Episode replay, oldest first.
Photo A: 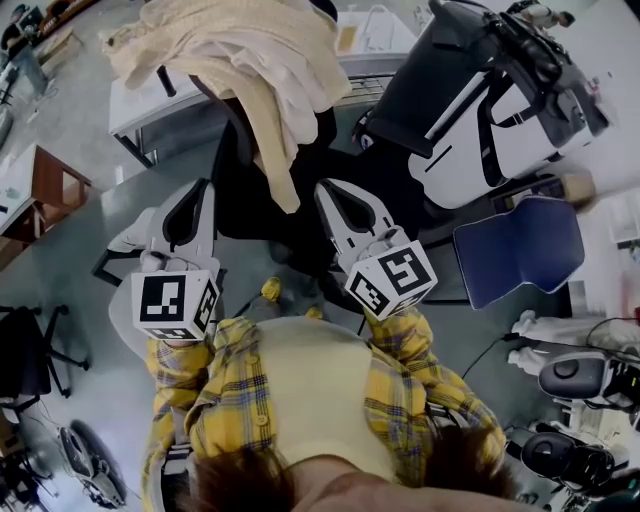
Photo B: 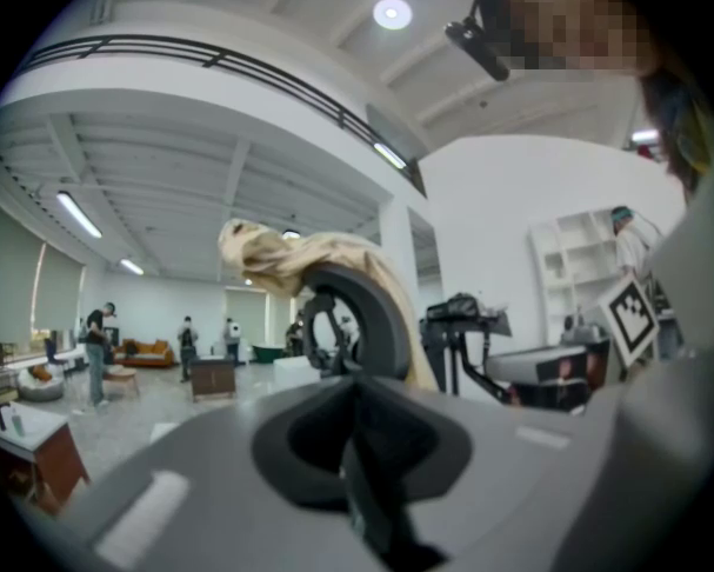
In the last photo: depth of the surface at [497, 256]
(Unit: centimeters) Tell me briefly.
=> Depth: 174 centimetres.
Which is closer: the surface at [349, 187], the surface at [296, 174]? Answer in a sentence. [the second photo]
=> The surface at [296, 174] is nearer the lens.
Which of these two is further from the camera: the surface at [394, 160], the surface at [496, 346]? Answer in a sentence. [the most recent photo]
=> The surface at [394, 160], it's more distant.
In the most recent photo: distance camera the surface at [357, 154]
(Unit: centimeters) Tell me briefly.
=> Roughly 139 centimetres from the viewpoint.
